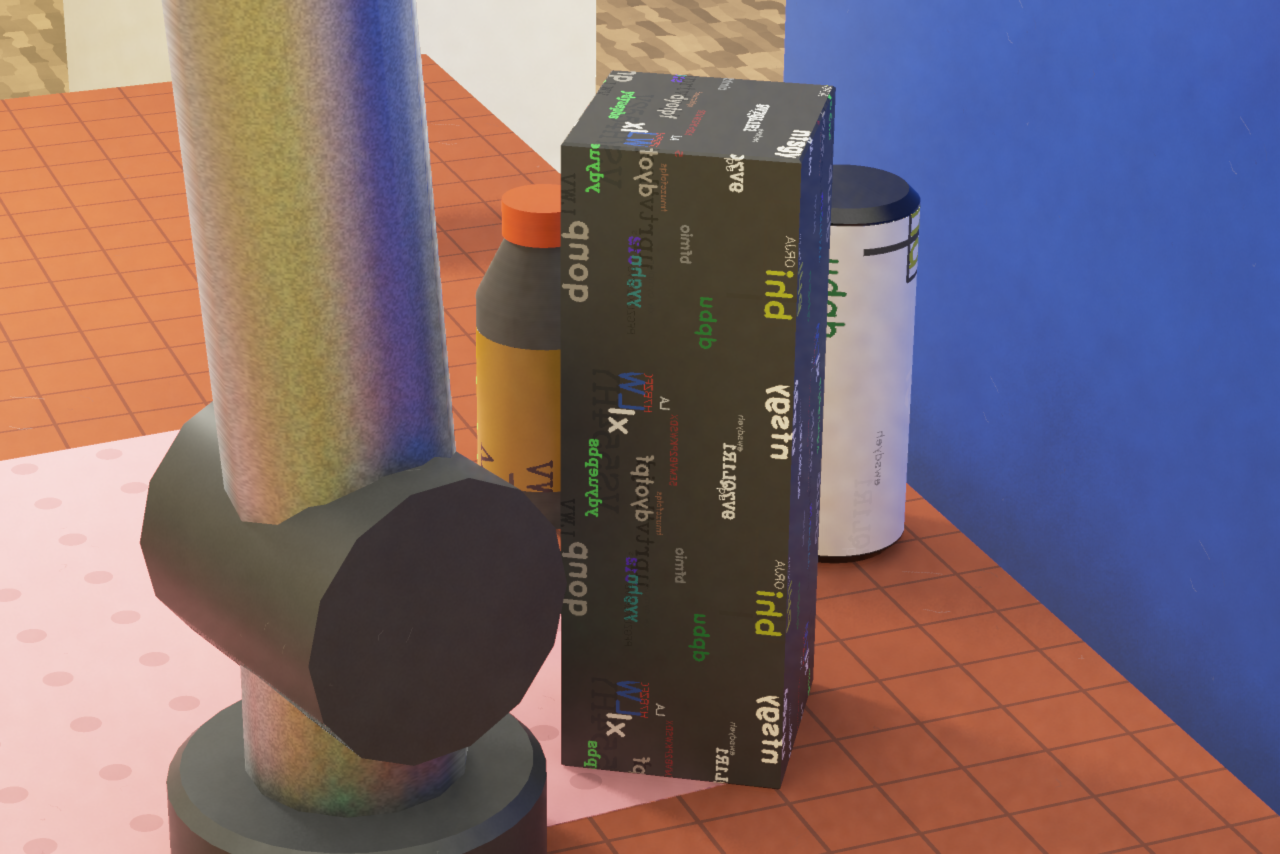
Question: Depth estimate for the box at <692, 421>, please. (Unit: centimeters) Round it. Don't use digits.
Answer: Eighty-nine centimetres

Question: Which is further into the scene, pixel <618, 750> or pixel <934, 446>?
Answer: Pixel <934, 446>

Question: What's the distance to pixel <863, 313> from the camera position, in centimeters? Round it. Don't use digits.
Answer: One hundred four centimetres

